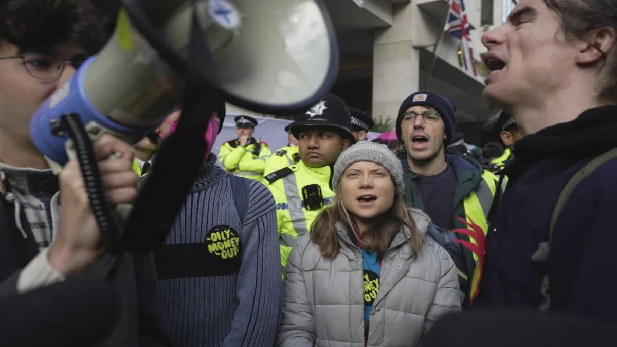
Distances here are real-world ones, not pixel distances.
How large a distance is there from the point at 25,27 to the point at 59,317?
2.24 feet

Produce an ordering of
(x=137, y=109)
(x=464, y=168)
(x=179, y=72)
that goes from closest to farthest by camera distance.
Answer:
1. (x=179, y=72)
2. (x=137, y=109)
3. (x=464, y=168)

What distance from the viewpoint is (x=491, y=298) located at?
1340mm

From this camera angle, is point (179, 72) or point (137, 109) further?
point (137, 109)

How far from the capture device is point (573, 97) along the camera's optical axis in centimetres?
140

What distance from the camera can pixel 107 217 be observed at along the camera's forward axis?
0.85m

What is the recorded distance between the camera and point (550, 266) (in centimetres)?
114

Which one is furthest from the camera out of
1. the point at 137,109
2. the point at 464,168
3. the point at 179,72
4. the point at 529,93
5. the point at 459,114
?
the point at 459,114

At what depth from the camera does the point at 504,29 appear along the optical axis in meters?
1.59

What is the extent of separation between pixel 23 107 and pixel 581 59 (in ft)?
4.75

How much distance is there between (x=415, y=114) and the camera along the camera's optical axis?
3783mm

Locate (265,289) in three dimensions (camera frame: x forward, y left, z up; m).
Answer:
(2.12, 0.19, -0.50)

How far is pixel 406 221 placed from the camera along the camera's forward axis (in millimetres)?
2625

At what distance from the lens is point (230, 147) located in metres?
7.43

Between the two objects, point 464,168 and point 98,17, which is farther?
point 464,168

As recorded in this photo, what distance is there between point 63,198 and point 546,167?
1.18m

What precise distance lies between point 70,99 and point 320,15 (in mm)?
492

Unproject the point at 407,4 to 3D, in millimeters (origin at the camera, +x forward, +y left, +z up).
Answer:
(14250, -2908, 4930)

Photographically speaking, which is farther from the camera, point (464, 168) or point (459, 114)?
point (459, 114)

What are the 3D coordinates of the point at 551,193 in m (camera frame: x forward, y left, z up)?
(1.24, -0.62, -0.05)

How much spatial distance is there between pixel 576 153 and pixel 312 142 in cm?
245

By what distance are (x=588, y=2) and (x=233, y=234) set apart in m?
1.53

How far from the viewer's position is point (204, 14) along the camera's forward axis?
75cm
